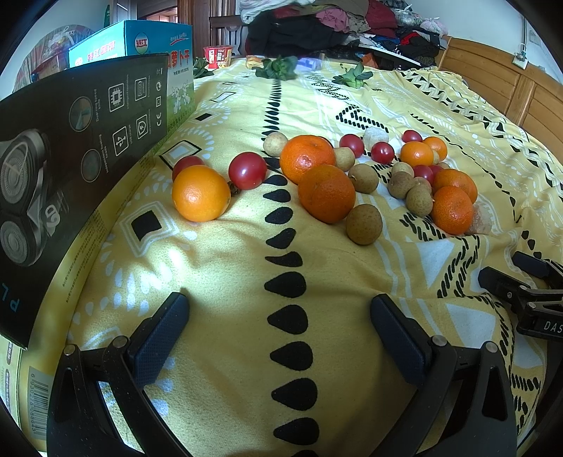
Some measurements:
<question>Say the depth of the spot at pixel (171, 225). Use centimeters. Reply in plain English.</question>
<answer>Measured from the camera, the spot at pixel (171, 225) is 12.3cm away.</answer>
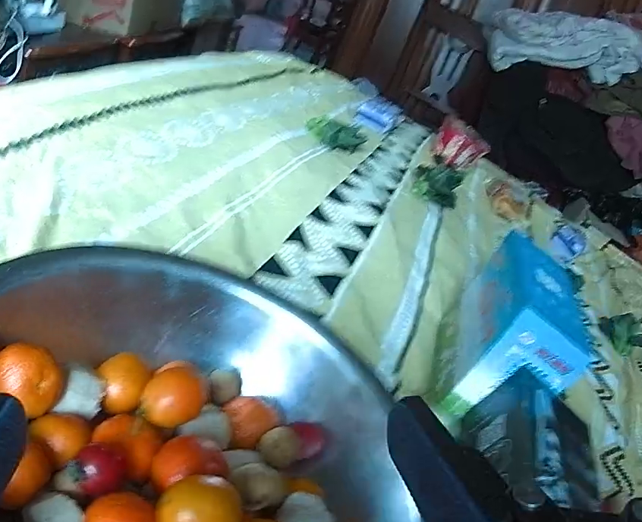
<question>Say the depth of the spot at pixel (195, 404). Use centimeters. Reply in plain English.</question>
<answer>Measured from the camera, the spot at pixel (195, 404) is 25.0cm away.</answer>
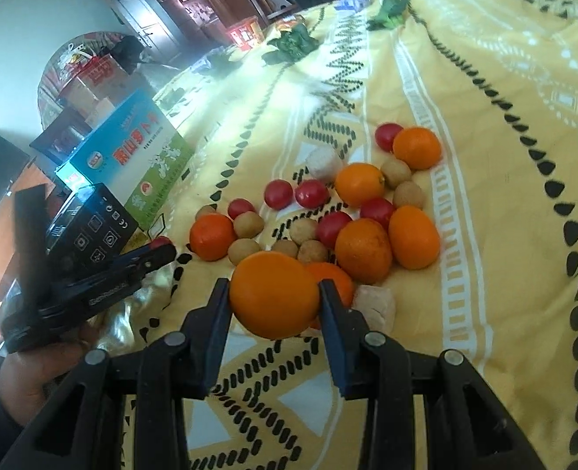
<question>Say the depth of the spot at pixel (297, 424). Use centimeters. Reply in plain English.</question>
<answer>Measured from the camera, the spot at pixel (297, 424) is 12.5cm away.</answer>
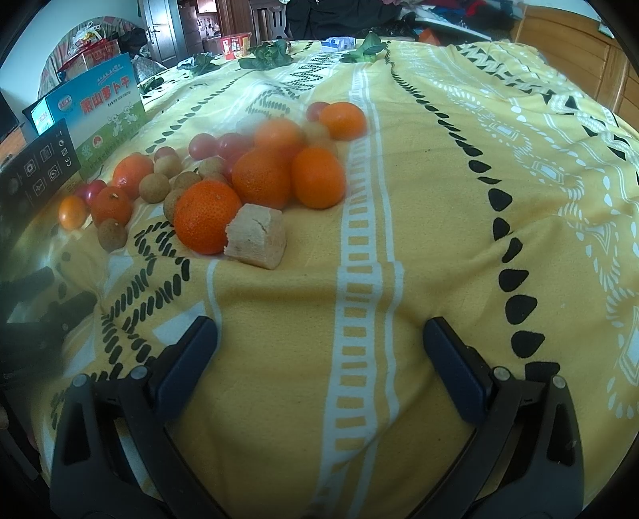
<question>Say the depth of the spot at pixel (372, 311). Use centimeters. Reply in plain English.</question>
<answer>Measured from the camera, the spot at pixel (372, 311) is 10.0cm away.</answer>
